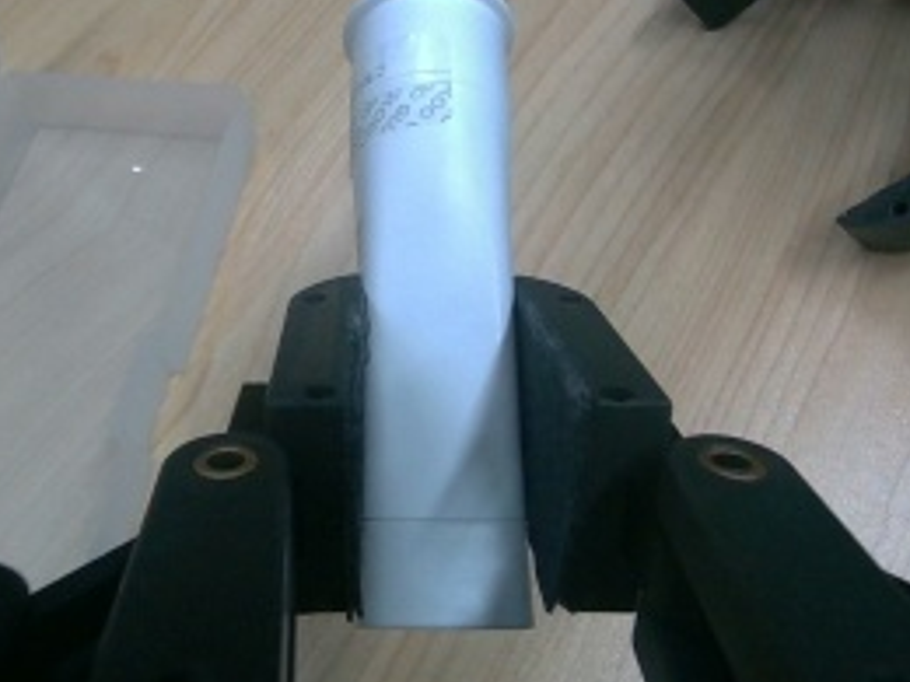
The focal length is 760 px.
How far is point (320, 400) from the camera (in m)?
0.077
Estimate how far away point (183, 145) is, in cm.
21.4
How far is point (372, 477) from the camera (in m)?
0.091
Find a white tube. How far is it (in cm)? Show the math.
Pixel: (428, 194)
Opposite edges: (369, 303), (512, 299)
Span in the image = sqrt((512 - 369)**2 + (303 - 299)**2) = 143 px
Physical span ~ 1.8 cm
Depth = focal length * physical span / span in the image = 760 * 1.8 / 143 = 9.6 cm
